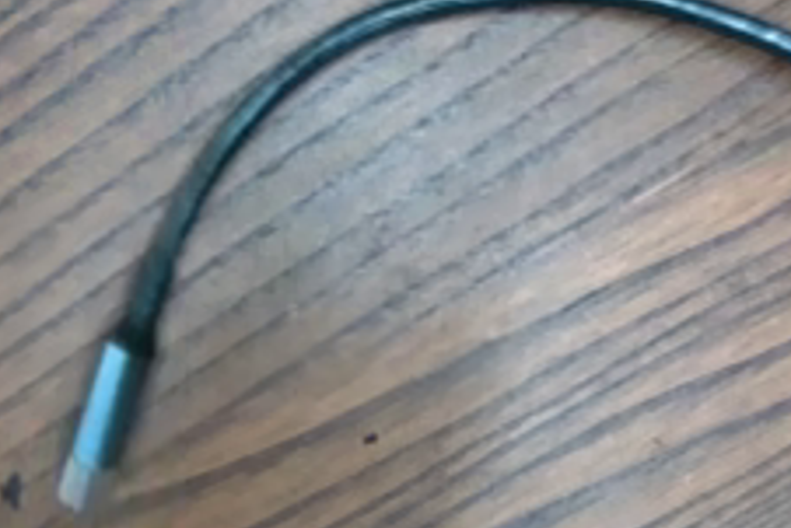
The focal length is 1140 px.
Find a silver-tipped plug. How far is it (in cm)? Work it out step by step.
Pixel: (110, 407)
Edges: (76, 507), (129, 348)
Apparent size = sqrt((129 - 76)^2 + (507 - 348)^2) = 168 px
True size: about 2.9 cm
Depth = focal length * true size / apparent size = 1140 * 2.9 / 168 = 19.7 cm
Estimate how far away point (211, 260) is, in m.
0.20
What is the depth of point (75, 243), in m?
0.20
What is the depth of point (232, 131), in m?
0.20
